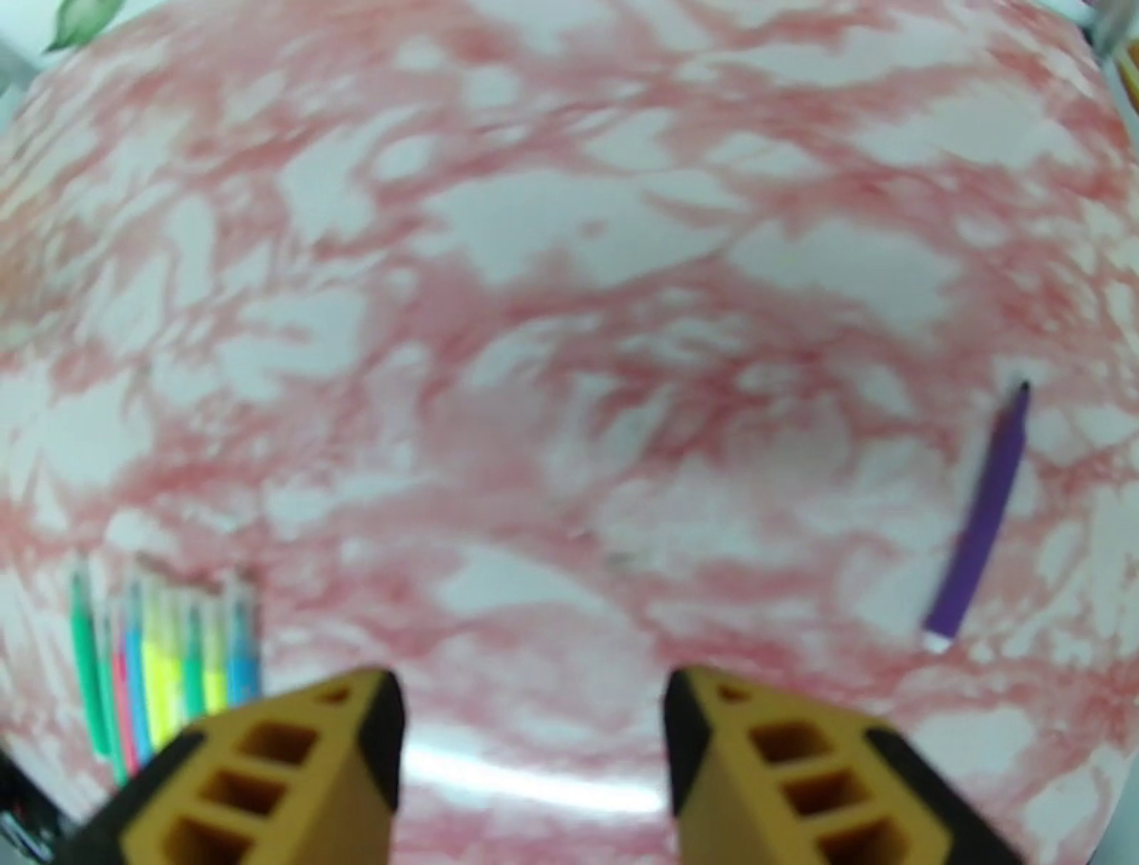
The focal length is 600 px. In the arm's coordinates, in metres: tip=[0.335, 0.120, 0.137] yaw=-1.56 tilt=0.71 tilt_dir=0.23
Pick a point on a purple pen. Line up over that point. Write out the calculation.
Purple pen: at (1005, 448)
Spot straight below the gripper: (609, 611)
Offset right in the image ≈ 0.172 m
Offset up in the image ≈ 0.052 m
Image right, in the arm's axes = (cos(yaw), sin(yaw)) = (cos(-1.56), sin(-1.56)) = (0.011, -1.000)
Image up, in the arm's axes = (-sin(yaw), cos(yaw)) = (1.000, 0.011)
Move = offset right × image right + offset up × image up = 0.172 × (0.011, -1.000) + 0.052 × (1.000, 0.011) = (0.054, -0.171) m
Goal = tip + move = (0.335, 0.120) + (0.054, -0.171) = (0.389, -0.051) m
Distance to move = √(0.054² + (-0.171)²) = 0.179 m
Lined up before the move (within 0.02 m)? 0.179 ≥ 0.02, so no
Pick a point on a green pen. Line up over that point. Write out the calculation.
Green pen: at (80, 581)
Spot straight below the gripper: (609, 611)
Offset right in the image ≈ -0.308 m
Offset up in the image ≈ -0.015 m, after correcting for the viewing angle (in raw pixels, the point is above the landing spot)
Image right, in the arm's axes = (cos(yaw), sin(yaw)) = (cos(-1.56), sin(-1.56)) = (0.011, -1.000)
Image up, in the arm's axes = (-sin(yaw), cos(yaw)) = (1.000, 0.011)
Move = offset right × image right + offset up × image up = -0.308 × (0.011, -1.000) + (-0.015) × (1.000, 0.011) = (-0.018, 0.308) m
Goal = tip + move = (0.335, 0.120) + (-0.018, 0.308) = (0.317, 0.428) m
Distance to move = √((-0.018)² + 0.308²) = 0.309 m
Lined up before the move (within 0.02 m)? 0.309 ≥ 0.02, so no
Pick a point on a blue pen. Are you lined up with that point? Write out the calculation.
Blue pen: at (133, 635)
Spot straight below the gripper: (609, 611)
Offset right in the image ≈ -0.245 m
Offset up in the image ≈ -0.036 m
Image right, in the arm's axes = (cos(yaw), sin(yaw)) = (cos(-1.56), sin(-1.56)) = (0.011, -1.000)
Image up, in the arm's axes = (-sin(yaw), cos(yaw)) = (1.000, 0.011)
Move = offset right × image right + offset up × image up = -0.245 × (0.011, -1.000) + (-0.036) × (1.000, 0.011) = (-0.039, 0.245) m
Goal = tip + move = (0.335, 0.120) + (-0.039, 0.245) = (0.296, 0.365) m
Distance to move = √((-0.039)² + 0.245²) = 0.248 m
Lined up (within 0.02 m)? 0.248 ≥ 0.02, so no
